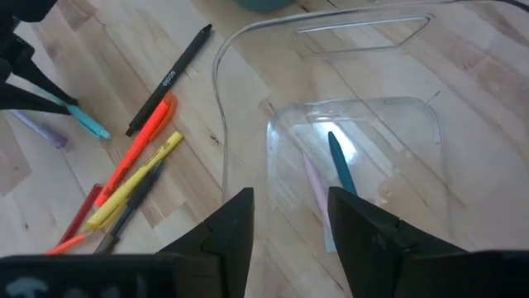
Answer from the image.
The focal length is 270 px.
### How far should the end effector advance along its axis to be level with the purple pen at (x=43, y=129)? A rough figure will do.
20cm more.

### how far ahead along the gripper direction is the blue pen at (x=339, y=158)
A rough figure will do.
Still 12cm.

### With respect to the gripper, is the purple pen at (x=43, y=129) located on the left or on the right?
For the purple pen at (x=43, y=129), it's left.

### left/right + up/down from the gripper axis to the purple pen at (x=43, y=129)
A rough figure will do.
The gripper should go 27cm to the left and 3cm down.

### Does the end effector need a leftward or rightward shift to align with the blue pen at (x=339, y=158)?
I'd say right.

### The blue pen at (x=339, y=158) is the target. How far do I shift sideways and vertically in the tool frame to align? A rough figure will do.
In gripper coordinates, pointing the fingers straight at the blue pen at (x=339, y=158) calls for a shift of 5cm to the right and 3cm down.

